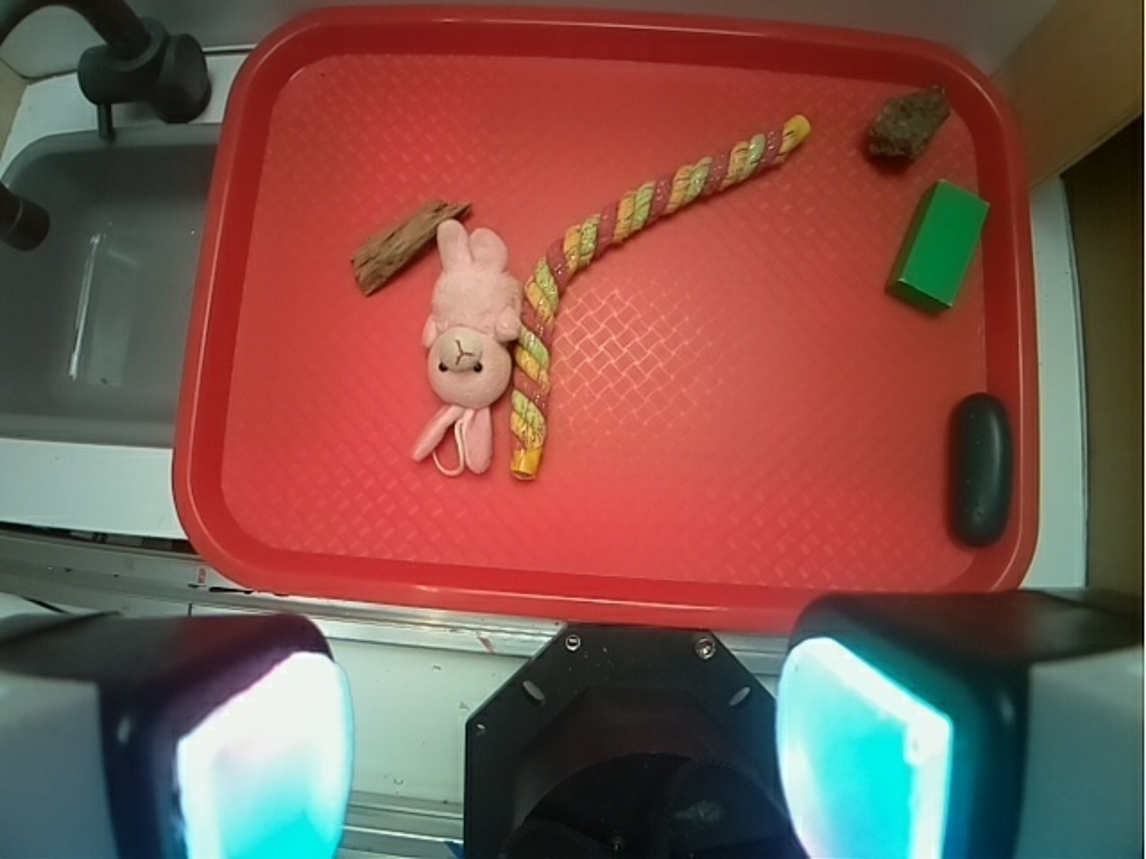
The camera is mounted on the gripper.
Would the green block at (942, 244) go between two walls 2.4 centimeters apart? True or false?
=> false
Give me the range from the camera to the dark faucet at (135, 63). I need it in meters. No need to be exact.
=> About 0.27 meters.
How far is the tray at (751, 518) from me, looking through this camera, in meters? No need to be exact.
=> It's 0.28 meters away.
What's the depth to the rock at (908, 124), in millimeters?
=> Depth: 276 millimeters.
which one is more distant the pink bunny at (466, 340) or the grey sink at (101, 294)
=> The grey sink is deeper.
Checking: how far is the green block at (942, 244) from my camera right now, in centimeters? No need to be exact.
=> Its depth is about 28 centimeters.
